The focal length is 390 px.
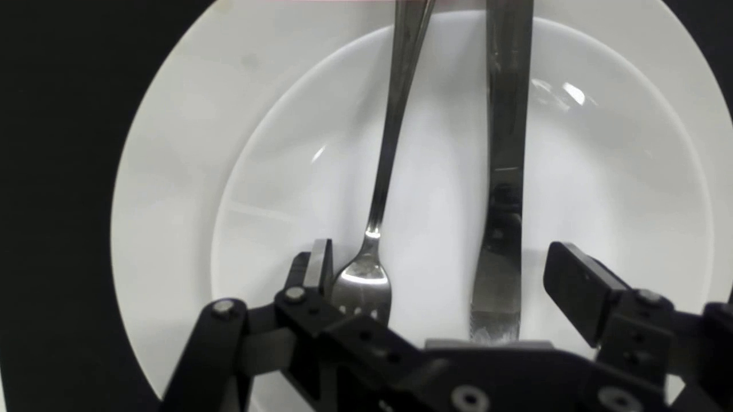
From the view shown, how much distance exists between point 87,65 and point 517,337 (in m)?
0.20

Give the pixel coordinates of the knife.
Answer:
(507, 143)

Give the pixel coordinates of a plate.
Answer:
(166, 189)

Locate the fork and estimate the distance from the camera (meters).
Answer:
(390, 131), 0.150 meters

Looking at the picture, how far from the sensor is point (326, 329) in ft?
0.31

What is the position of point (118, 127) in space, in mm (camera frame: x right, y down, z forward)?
(-96, -31, 155)

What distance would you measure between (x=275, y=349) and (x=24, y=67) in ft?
0.48

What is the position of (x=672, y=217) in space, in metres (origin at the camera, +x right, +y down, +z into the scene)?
(0.126, 0.005, 0.159)

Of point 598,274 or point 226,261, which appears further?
point 226,261

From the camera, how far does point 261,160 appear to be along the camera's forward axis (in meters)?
0.15

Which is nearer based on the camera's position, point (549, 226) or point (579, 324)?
point (579, 324)

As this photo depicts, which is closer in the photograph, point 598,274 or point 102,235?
point 598,274

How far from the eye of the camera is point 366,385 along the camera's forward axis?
8.0 centimetres

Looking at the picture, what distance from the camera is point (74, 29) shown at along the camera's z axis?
148mm

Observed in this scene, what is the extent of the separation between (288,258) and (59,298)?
100 mm

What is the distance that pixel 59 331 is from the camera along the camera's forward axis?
0.554 feet

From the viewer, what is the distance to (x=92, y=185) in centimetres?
15.8

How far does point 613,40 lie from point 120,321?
227 millimetres

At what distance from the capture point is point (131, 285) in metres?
0.14

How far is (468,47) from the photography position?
147 mm
